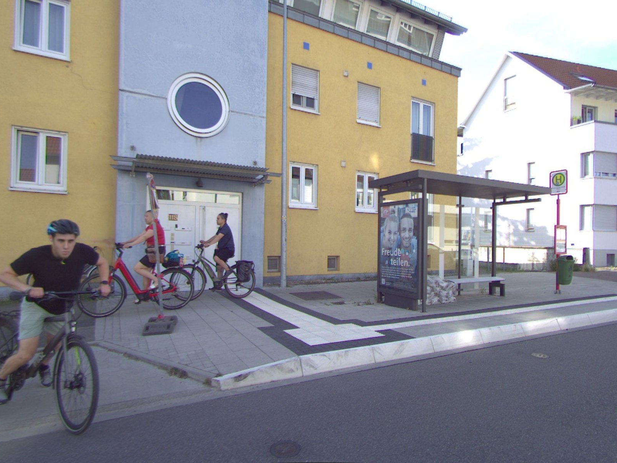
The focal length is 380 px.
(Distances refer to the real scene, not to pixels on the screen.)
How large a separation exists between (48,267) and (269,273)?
768 cm

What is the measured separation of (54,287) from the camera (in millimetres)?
3215

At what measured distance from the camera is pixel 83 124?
8.64 meters

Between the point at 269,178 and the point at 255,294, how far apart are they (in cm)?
364

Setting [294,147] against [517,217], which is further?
[517,217]

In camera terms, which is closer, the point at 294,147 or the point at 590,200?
the point at 294,147

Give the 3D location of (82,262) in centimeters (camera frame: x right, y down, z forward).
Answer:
(-205, 27, 350)

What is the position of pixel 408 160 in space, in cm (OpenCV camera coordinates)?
(358, -243, 1342)

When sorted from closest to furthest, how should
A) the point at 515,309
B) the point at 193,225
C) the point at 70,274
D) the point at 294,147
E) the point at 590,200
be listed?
1. the point at 70,274
2. the point at 515,309
3. the point at 193,225
4. the point at 294,147
5. the point at 590,200

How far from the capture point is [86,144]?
342 inches

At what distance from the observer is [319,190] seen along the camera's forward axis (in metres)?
11.6

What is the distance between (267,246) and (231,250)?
8.69ft

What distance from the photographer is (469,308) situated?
7077mm

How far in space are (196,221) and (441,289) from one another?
5976mm

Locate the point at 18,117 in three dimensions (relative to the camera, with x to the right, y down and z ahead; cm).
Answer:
(-599, -227, 806)

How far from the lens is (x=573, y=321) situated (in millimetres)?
6762

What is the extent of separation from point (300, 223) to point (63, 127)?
615cm

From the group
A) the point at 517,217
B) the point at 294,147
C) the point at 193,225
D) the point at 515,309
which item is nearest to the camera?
the point at 515,309

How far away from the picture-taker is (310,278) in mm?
10941

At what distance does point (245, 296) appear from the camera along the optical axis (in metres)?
8.13

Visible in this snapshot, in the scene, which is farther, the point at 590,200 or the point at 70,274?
the point at 590,200

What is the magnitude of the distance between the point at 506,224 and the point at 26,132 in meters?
25.0

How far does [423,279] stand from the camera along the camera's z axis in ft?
26.6
